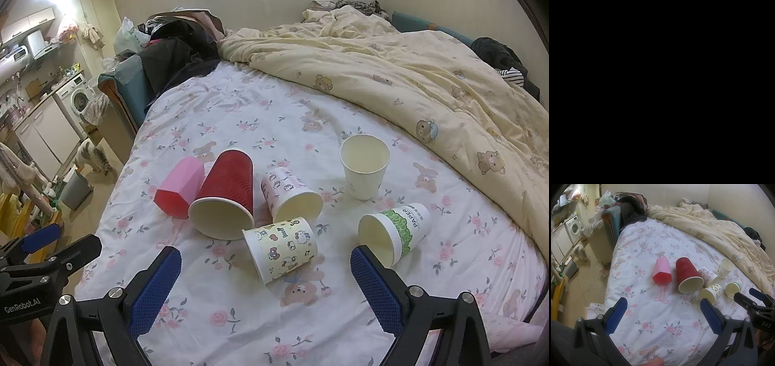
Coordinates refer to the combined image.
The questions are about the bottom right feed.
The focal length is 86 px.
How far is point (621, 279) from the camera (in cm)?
27.7
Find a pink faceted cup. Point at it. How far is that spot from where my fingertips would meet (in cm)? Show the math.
Where the fingertips would meet: pixel (663, 296), depth ≈ 13.1 cm
Pink faceted cup: pixel (662, 272), depth ≈ 26.1 cm
Forward = object depth − fingertip depth = 26.1 − 13.1 = 13.0 cm
Right of the fingertips ≈ -0.3 cm
Down from the fingertips ≈ -3.9 cm
Straight-line distance = √(forward² + right² + down²) = √(13.0² + (-0.3)² + (-3.9)²) = 13.6 cm
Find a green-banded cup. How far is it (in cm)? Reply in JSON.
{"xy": [734, 287], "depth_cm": 25.8}
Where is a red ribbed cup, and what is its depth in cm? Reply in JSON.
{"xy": [687, 276], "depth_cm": 24.5}
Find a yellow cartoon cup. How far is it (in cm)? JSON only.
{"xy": [712, 292], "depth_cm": 22.4}
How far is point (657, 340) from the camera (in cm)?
17.5
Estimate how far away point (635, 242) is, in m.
0.438
